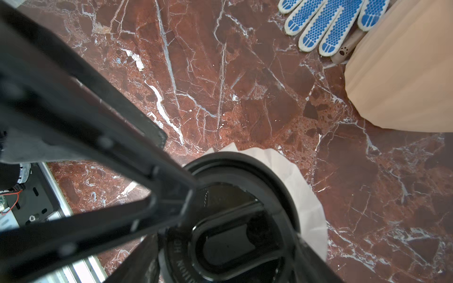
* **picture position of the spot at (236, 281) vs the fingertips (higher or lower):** lower
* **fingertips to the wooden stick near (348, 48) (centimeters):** 32
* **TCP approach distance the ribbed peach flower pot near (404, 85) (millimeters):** 112
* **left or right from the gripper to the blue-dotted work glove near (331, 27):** right
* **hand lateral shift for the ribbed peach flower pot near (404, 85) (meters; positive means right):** 0.19
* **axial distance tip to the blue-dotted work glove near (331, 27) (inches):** 10
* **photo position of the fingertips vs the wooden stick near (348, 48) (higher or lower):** lower
